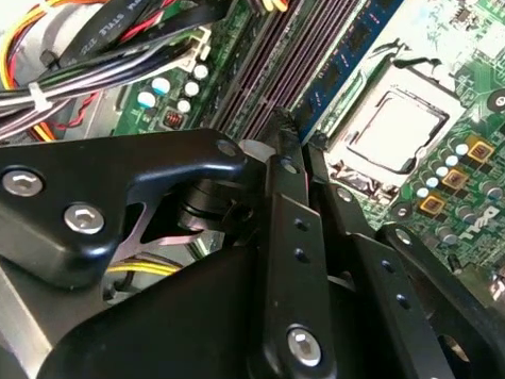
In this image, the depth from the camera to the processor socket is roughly 19.6 centimeters.
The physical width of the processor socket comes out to 5.5 centimeters.
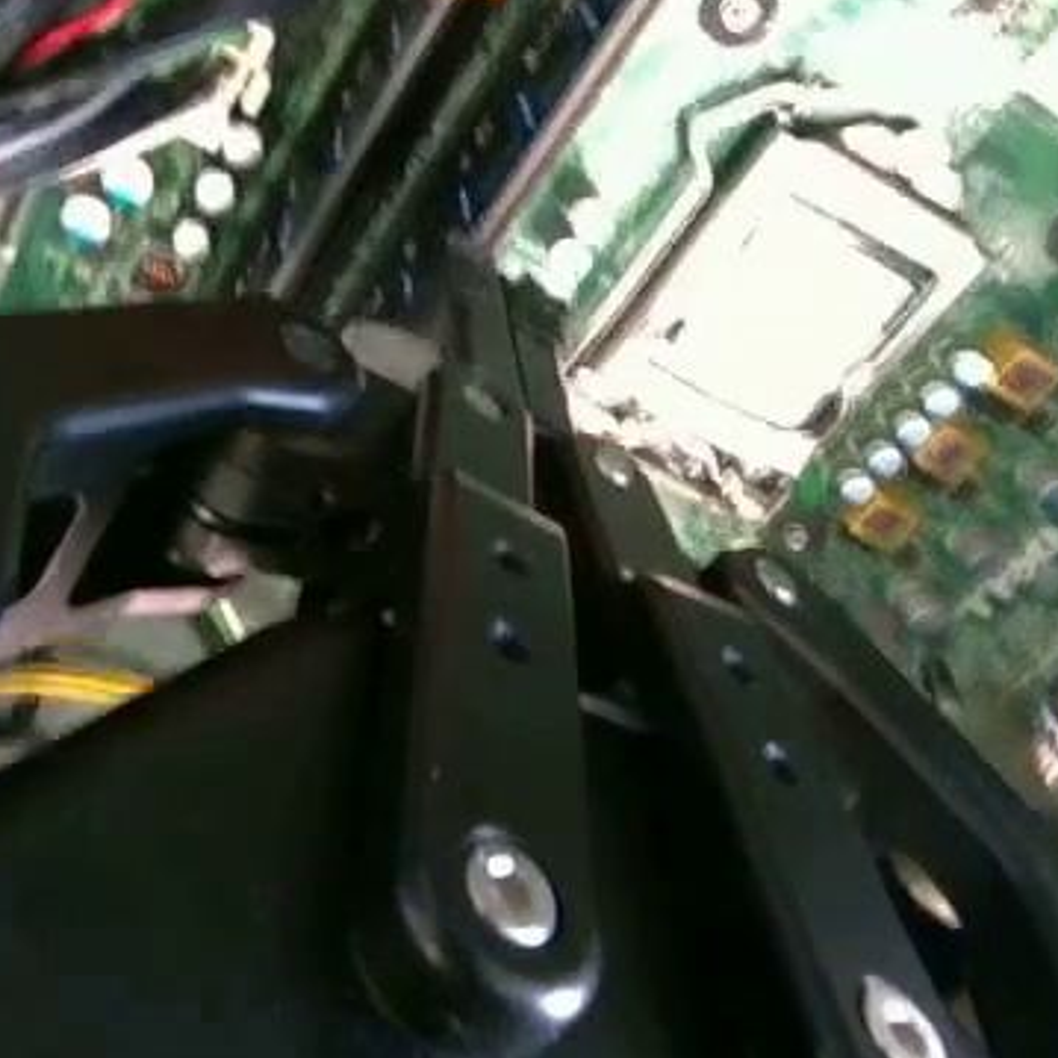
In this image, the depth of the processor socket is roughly 19.7 centimeters.
